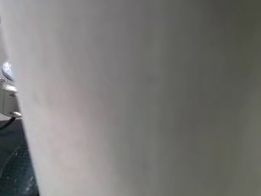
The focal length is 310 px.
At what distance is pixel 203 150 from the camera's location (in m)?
0.06

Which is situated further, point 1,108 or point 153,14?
point 1,108

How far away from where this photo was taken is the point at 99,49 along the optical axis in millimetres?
48

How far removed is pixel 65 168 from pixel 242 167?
0.03 metres

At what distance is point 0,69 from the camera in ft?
1.01

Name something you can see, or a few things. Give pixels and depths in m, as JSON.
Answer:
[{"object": "leg", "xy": [171, 55], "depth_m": 0.047}]

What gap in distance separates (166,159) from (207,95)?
1.4cm

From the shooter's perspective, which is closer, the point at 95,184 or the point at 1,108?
the point at 95,184

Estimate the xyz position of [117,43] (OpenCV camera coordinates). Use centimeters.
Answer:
(-0.2, -0.8, 4.7)

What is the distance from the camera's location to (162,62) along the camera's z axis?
0.05 meters

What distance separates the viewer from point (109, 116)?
5.4cm

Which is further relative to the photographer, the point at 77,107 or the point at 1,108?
the point at 1,108

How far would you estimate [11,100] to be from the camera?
305 mm

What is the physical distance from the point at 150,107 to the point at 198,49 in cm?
1.2

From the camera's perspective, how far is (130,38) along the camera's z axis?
46 mm

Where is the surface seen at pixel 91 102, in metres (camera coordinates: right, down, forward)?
(-0.007, 0.001, 0.053)

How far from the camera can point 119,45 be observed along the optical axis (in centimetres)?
4.7
